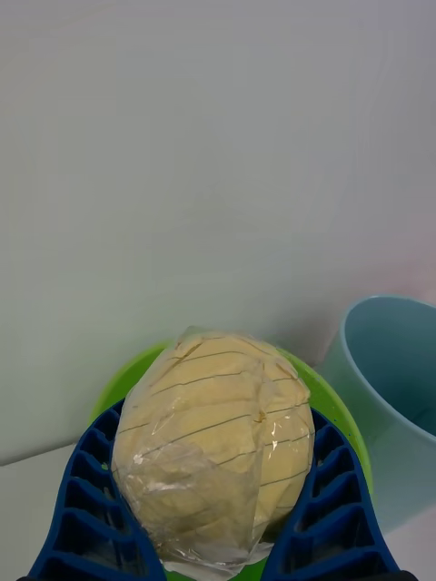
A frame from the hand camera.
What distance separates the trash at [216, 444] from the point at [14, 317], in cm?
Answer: approx. 26 cm
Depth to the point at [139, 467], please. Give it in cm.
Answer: approx. 9 cm
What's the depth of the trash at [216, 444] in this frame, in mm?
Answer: approx. 86 mm
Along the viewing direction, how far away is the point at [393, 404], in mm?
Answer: approx. 409 mm
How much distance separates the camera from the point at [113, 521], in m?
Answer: approx. 0.09 m
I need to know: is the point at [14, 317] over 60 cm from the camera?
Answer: nope
